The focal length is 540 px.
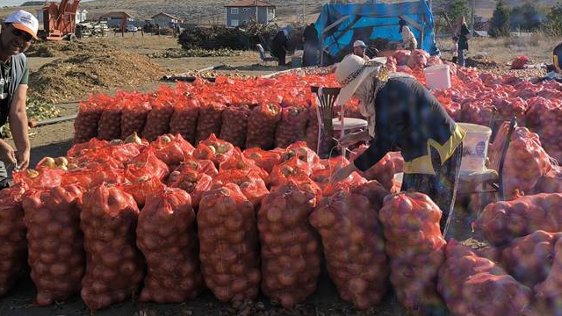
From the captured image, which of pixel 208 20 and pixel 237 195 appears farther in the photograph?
pixel 208 20

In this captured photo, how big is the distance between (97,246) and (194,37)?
2967cm

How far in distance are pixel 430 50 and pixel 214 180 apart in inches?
549

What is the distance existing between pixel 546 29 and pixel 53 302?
125 feet

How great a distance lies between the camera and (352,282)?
3074mm

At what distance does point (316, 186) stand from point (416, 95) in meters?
0.81

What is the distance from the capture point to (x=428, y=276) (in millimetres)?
2922

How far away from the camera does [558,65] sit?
9.12 meters

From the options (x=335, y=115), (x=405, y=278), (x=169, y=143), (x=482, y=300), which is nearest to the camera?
(x=482, y=300)

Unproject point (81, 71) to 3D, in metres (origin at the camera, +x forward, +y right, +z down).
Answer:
(14.14, -5.27, -2.29)

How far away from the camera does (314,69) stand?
14046mm

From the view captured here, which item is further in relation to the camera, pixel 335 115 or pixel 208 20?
pixel 208 20

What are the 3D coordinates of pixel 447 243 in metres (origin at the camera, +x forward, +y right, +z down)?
(3.05, 0.93, 0.47)

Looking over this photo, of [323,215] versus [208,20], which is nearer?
[323,215]

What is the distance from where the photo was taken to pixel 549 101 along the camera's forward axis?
5.94 meters

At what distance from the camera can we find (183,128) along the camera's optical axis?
20.8 ft

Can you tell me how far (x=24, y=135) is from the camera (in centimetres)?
386

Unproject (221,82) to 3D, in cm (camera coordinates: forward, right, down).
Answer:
(799, -88, -114)

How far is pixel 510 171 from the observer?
4.08 meters

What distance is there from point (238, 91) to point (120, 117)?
1.51 metres

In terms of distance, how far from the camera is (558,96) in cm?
648

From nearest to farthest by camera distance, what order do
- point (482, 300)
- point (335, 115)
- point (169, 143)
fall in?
point (482, 300)
point (169, 143)
point (335, 115)

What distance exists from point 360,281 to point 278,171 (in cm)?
103
